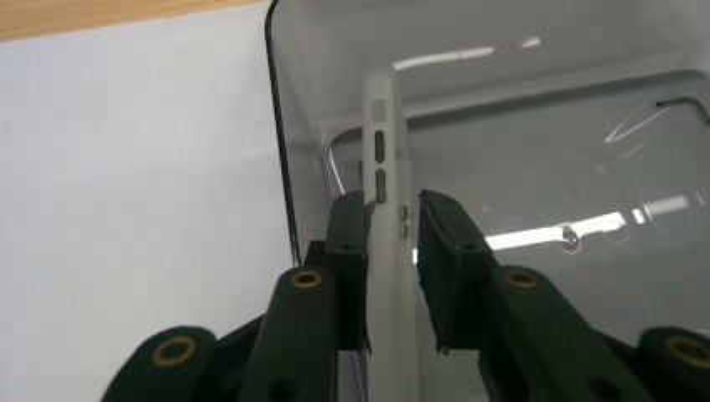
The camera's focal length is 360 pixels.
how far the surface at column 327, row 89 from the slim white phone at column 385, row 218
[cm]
About 13.5 cm

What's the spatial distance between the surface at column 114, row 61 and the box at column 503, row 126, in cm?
About 23.6 cm

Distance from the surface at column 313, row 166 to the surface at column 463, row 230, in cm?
About 12.1 cm

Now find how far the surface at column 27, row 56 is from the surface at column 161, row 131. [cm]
About 11.1 cm

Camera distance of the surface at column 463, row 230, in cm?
About 8.4 cm

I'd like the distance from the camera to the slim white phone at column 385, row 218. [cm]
About 9.4 cm

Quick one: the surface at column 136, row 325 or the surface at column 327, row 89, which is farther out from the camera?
The surface at column 327, row 89

